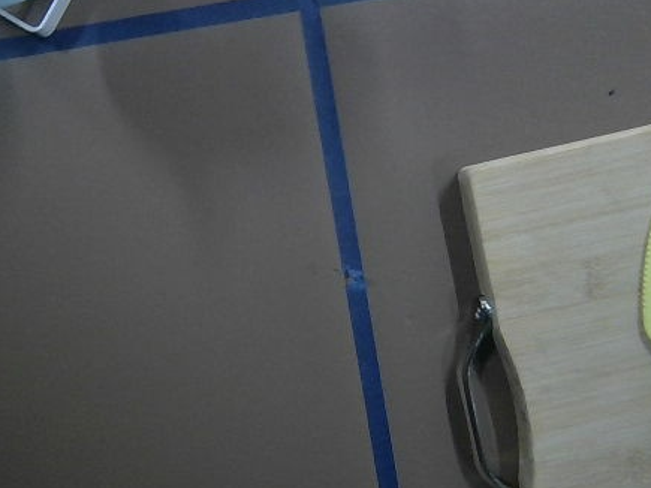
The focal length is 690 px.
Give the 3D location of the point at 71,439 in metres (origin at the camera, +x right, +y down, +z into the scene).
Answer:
(-0.123, 0.094, 0.330)

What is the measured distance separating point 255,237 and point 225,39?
0.309 feet

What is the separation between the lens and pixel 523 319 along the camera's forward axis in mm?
334

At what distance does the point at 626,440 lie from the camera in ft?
1.126

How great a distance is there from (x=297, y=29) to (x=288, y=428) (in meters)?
0.192

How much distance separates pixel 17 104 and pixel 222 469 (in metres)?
0.200

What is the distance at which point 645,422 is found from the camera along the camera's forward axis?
1.126 feet

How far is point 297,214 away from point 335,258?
0.028 meters

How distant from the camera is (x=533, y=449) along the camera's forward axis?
340 millimetres

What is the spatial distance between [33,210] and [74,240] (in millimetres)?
23

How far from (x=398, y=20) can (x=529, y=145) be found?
0.087 m

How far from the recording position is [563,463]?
1.121 feet

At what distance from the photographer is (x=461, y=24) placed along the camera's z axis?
1.094 feet

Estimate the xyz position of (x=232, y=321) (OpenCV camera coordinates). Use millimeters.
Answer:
(-45, 37, 334)

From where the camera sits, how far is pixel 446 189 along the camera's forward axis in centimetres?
33.9

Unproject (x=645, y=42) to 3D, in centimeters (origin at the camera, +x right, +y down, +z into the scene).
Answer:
(15.4, -9.7, 34.2)

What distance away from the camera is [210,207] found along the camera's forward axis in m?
0.328

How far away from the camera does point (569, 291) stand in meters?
0.334
